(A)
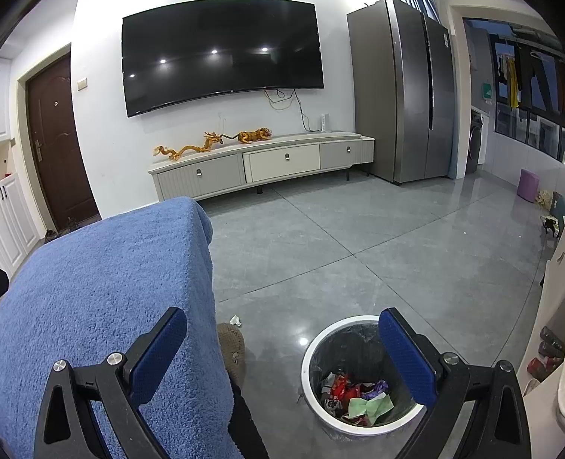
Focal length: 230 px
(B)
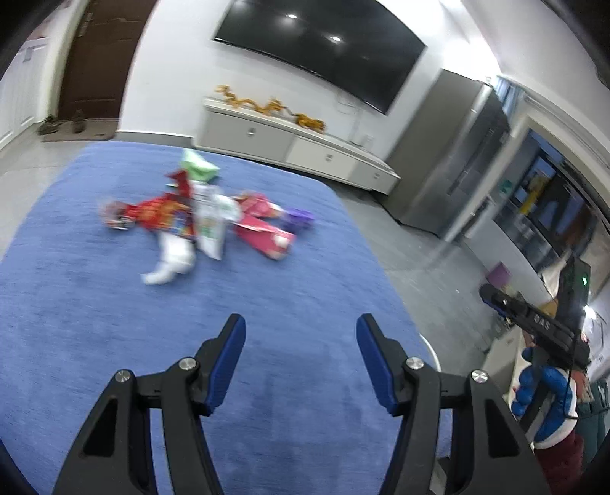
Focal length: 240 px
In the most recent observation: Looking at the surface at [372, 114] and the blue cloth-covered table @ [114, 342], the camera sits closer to the blue cloth-covered table @ [114, 342].
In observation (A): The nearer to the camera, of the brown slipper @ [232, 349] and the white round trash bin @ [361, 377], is the white round trash bin.
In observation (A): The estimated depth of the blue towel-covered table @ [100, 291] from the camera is 250 millimetres.
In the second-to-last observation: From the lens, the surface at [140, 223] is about 429 millimetres away.
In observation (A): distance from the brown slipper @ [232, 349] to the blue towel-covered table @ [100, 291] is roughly 415 millimetres
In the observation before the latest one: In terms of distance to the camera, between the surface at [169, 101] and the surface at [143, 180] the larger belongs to the surface at [143, 180].
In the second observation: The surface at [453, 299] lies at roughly 1611 millimetres from the camera.
